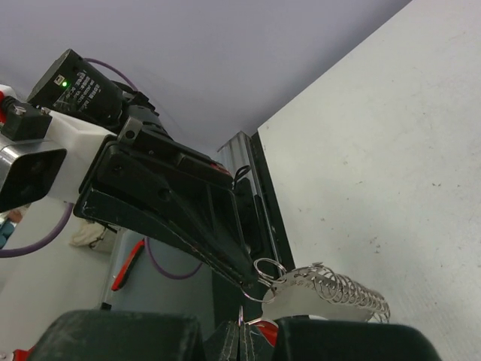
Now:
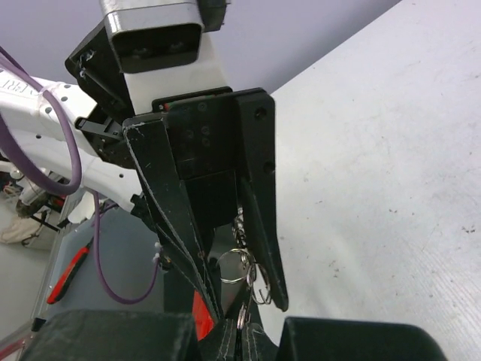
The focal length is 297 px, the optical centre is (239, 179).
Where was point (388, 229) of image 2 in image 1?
[431, 202]
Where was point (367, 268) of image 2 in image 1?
[410, 243]
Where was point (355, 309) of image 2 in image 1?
[398, 283]
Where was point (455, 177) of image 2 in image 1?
out of view
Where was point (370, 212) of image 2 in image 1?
[411, 188]
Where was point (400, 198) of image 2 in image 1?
[444, 171]
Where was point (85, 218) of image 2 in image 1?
hidden
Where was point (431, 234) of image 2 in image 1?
[479, 204]
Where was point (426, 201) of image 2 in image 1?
[473, 172]
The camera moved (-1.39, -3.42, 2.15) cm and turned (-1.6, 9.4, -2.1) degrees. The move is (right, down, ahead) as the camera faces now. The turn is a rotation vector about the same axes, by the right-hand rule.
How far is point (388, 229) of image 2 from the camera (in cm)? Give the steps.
Same point in image 1: (431, 202)
Lens distortion: small
With the camera's turn undone = (431, 202) rotated by (1.6, -9.4, 2.1) degrees = (367, 198)
Disparity in y = 198 - 229 = -31 px
Pixels from centre = 198 - 179 = 19 px
Depth = (focal length * move down - pixels from centre * move ahead) / disparity = (297 * (-3.42) - 19 * 2.15) / (-31) = (-1015.74 - 40.85) / (-31) = -1056.59 / (-31) = 34.1 cm
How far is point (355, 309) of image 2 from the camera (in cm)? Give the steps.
Same point in image 1: (398, 283)
Lens distortion: small
With the camera's turn undone = (398, 283) rotated by (1.6, -9.4, 2.1) degrees = (335, 272)
Disparity in y = 272 - 309 = -37 px
Pixels from centre = 272 - 179 = 93 px
Depth = (focal length * move down - pixels from centre * move ahead) / disparity = (297 * (-3.42) - 93 * 2.15) / (-37) = (-1015.74 - 199.95) / (-37) = -1215.69 / (-37) = 32.9 cm
